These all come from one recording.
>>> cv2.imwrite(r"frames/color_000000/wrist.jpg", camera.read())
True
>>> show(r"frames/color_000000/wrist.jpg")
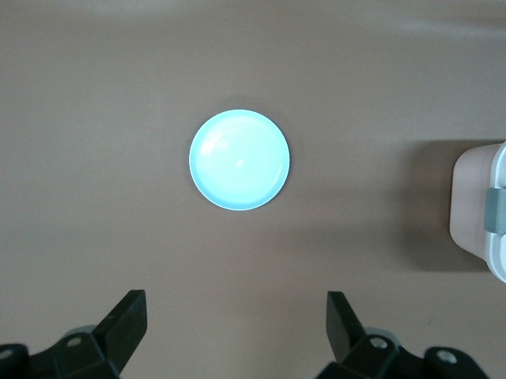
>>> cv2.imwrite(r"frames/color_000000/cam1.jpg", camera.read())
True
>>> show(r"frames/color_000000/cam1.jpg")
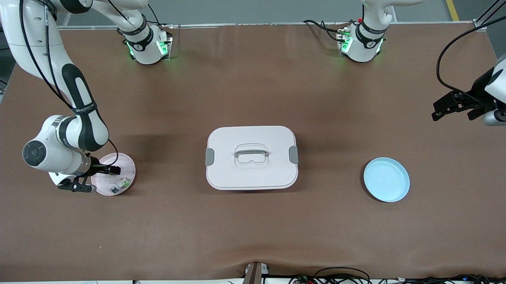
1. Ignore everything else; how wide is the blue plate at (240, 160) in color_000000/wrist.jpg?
7.4 in.
